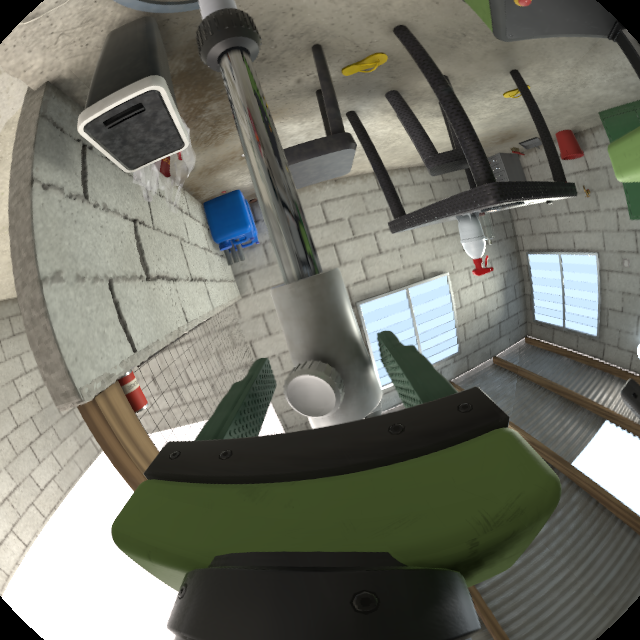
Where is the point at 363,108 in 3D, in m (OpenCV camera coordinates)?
(0.225, -1.092, 0.984)

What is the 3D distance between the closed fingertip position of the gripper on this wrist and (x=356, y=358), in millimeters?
31

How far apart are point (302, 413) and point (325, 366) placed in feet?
0.104

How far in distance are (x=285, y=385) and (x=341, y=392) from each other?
0.103 ft

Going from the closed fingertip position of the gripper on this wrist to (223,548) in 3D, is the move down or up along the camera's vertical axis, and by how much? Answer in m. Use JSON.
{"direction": "down", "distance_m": 0.016}

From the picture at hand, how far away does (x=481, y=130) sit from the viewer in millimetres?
1346

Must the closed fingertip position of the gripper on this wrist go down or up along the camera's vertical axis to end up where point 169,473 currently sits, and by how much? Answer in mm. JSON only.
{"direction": "down", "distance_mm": 17}

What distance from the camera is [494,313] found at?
271.0 centimetres

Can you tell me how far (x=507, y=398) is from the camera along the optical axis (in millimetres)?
2135

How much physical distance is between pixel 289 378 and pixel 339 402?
30 millimetres

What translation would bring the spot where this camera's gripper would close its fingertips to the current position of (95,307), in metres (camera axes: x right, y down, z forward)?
(-0.515, -0.058, 0.238)

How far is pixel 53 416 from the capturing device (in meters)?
1.513

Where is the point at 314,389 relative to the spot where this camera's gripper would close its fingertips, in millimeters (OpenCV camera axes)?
(-7, 8, -49)

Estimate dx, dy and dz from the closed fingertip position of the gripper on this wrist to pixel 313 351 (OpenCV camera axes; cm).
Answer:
(-0.8, -1.0, -3.0)

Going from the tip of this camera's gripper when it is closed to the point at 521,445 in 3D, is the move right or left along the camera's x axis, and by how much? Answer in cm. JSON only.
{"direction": "right", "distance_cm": 4.1}

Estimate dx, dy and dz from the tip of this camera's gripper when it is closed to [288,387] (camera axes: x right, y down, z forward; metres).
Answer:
(-0.021, 0.008, -0.046)

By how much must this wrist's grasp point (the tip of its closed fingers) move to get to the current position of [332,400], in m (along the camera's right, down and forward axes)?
(0.003, 0.014, -0.050)

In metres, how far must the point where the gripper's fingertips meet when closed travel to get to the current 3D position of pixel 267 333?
2.228

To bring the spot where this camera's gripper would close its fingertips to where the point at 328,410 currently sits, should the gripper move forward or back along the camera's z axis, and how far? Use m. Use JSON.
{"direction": "back", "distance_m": 0.048}

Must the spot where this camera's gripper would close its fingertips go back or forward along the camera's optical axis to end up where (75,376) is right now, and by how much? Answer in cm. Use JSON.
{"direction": "forward", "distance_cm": 12.7}
